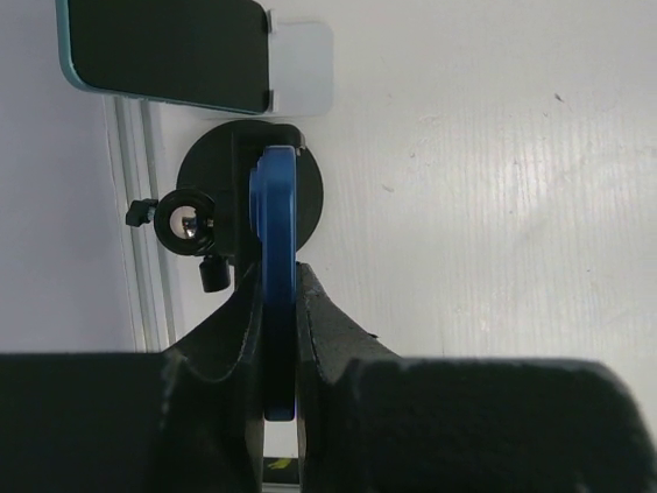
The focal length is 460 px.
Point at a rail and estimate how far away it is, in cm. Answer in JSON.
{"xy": [140, 272], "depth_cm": 38.9}
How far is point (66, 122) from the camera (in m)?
0.375
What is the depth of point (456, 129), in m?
0.324
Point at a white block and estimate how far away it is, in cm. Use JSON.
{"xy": [302, 68], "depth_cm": 33.8}
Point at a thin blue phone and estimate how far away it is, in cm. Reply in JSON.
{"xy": [276, 202], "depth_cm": 11.2}
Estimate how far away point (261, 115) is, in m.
0.346
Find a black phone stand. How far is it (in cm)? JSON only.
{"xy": [216, 160], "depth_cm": 35.0}
